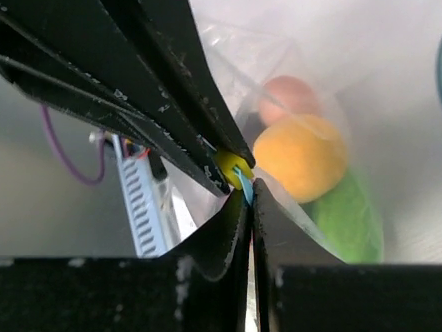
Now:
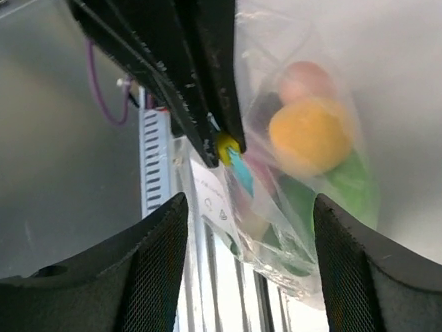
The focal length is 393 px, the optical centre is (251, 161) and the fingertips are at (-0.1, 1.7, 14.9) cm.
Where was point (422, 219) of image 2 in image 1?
[437, 217]
